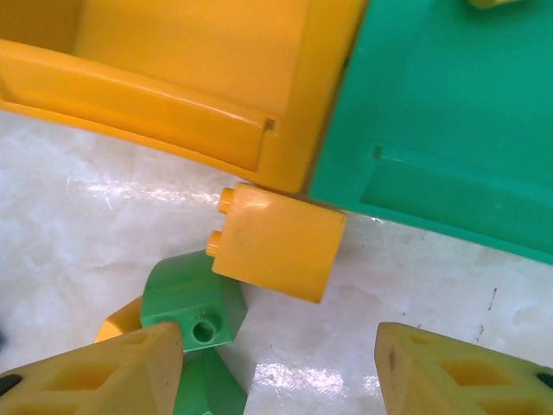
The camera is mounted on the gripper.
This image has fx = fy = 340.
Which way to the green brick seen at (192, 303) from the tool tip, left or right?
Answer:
left
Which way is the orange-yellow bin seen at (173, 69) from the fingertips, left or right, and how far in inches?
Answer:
1.7 in left
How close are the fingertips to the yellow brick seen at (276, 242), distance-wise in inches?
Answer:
1.2 in
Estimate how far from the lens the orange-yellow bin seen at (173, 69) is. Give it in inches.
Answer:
5.5 in
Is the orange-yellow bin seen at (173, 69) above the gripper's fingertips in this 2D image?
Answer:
yes
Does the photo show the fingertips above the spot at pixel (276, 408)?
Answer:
yes
